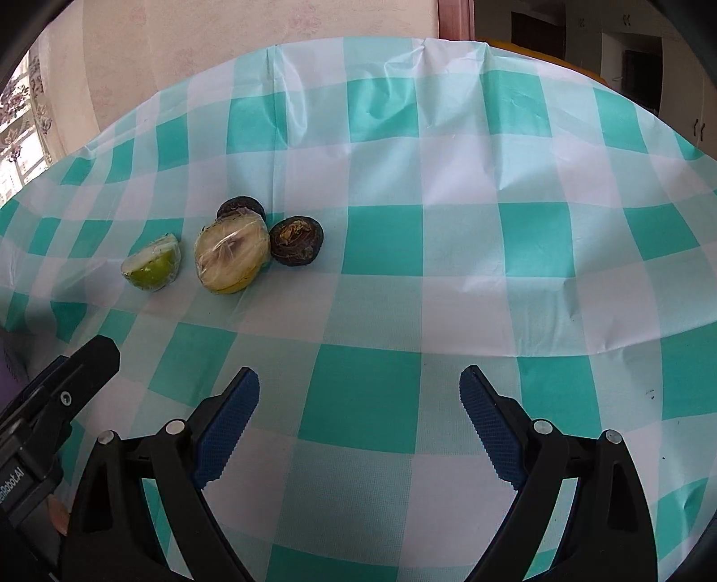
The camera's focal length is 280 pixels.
breadth of the dark wrinkled fruit at 297,237: 0.04 m
the pale cut fruit at 232,247 camera range: 0.18 m
the dark wrinkled fruit at 297,237 observed depth: 0.19 m
